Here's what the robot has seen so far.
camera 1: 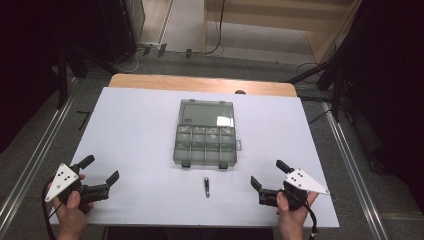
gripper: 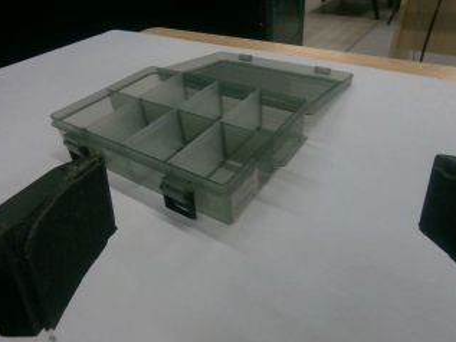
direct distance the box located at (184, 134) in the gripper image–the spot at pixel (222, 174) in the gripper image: 6 cm.
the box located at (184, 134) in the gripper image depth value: 29 cm.
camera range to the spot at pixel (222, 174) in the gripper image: 27 cm.
